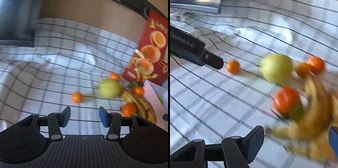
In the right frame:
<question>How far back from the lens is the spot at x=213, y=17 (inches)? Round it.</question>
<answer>Roughly 23 inches.</answer>
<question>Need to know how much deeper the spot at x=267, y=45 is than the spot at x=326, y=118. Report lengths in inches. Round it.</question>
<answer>Roughly 8 inches.</answer>
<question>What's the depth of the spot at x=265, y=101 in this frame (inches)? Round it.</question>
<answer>Roughly 12 inches.</answer>
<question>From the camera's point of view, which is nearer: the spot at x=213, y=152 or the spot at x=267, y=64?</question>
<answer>The spot at x=213, y=152.</answer>
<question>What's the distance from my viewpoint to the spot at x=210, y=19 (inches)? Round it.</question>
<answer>Roughly 24 inches.</answer>
